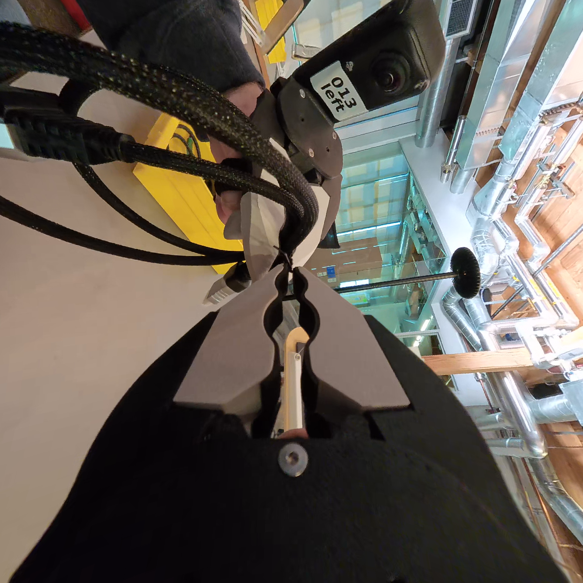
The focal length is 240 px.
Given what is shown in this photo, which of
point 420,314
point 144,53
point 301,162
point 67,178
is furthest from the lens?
point 420,314

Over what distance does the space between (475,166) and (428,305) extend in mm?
2302

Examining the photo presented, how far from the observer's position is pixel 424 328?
4756mm

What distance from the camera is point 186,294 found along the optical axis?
0.456m

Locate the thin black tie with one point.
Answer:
[283, 255]

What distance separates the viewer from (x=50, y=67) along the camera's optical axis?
61mm

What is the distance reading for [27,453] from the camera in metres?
0.211

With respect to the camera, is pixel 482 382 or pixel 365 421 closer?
pixel 365 421

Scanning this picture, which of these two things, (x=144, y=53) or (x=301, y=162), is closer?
(x=301, y=162)

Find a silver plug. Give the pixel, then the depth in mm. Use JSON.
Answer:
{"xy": [220, 288], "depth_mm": 178}

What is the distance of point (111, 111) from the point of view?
348mm

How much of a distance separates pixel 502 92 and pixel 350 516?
406.9cm

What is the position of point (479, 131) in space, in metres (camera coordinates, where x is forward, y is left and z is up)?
(2.927, -2.244, 1.920)

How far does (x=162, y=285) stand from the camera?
1.307ft

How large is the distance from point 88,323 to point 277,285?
278 millimetres

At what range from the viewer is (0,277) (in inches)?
8.25

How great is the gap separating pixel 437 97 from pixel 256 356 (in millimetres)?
5224

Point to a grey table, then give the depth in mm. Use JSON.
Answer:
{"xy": [79, 331], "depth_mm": 264}

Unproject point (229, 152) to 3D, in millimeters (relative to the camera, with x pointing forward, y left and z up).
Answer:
(190, 49, 108)

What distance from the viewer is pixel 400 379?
0.232ft
